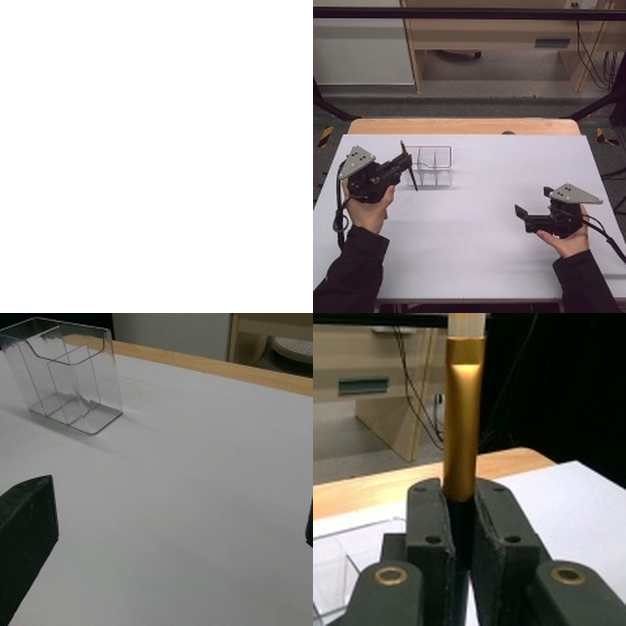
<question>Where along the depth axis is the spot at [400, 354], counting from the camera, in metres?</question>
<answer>1.58 m</answer>
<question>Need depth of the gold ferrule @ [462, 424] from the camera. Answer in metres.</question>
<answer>0.10 m</answer>
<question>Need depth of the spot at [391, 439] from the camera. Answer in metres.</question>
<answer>1.95 m</answer>
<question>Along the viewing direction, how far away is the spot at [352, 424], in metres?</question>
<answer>2.06 m</answer>
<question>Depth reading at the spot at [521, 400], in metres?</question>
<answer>1.62 m</answer>
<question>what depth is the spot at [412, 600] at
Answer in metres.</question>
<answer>0.06 m</answer>
